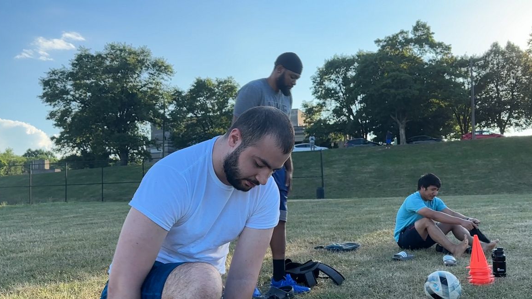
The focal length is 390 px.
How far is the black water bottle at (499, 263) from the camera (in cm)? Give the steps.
Edge pixels: (498, 246), (500, 277)
Real span: about 26.7 cm
Apparent span = sqrt((500 - 498)^2 + (277 - 246)^2) = 31 px
Depth = focal length * real span / apparent span = 390 * 26.7 / 31 = 335.9 cm
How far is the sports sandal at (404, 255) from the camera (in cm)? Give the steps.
Edge pixels: (392, 255), (413, 255)
Real span: about 22.6 cm
Apparent span = 413 - 392 = 21 px
Depth = focal length * real span / apparent span = 390 * 22.6 / 21 = 419.7 cm
